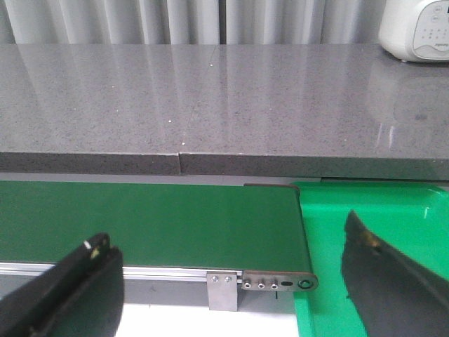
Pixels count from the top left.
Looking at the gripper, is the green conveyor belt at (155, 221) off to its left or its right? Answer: The answer is left.
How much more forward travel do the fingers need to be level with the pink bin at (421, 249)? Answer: This image doesn't seem to have a pink bin in it.
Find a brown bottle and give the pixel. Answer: I don't see the brown bottle anywhere in the frame.
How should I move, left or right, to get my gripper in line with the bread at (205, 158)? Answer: I don't see the bread anywhere in the frame.
